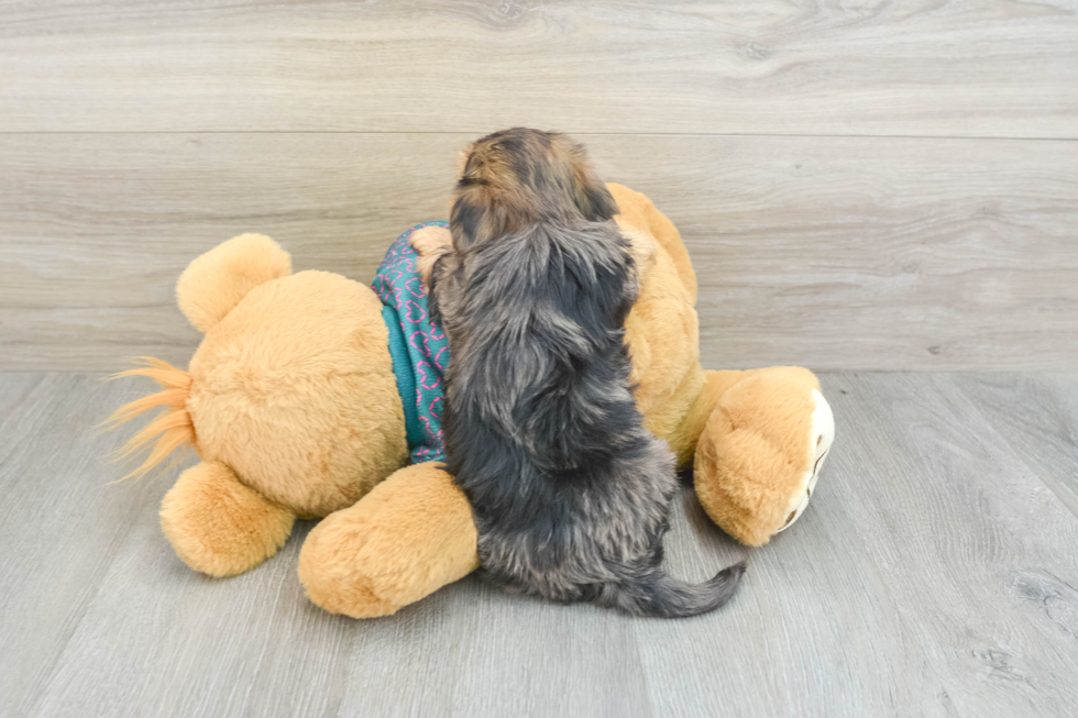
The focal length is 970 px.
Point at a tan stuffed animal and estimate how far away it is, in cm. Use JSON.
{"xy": [350, 432], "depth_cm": 57.6}
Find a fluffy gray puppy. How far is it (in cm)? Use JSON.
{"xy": [552, 385], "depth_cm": 52.9}
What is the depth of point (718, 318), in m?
0.808
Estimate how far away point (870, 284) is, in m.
0.799
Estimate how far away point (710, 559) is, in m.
0.615
